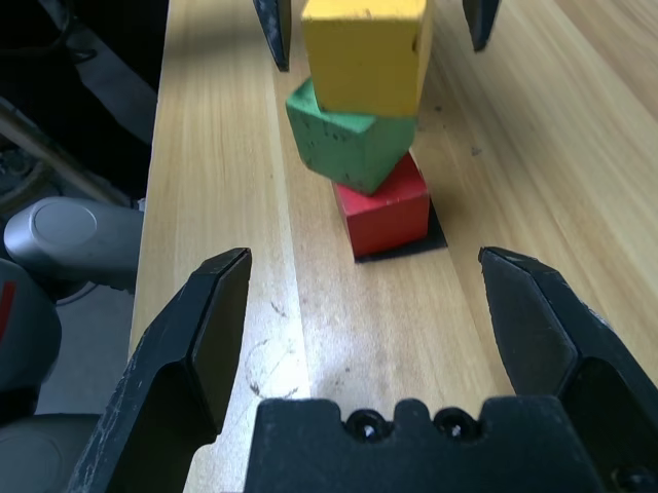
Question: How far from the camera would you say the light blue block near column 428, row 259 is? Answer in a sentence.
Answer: I'd need a view that shows the light blue block, and this one doesn't.

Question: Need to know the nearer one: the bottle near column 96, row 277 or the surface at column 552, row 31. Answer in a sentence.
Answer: This photo doesn't show any bottle.

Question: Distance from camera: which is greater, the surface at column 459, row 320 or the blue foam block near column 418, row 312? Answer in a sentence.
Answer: No blue foam block in view, so I can't say.

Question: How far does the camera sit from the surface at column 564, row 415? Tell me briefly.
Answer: 6.1 cm.

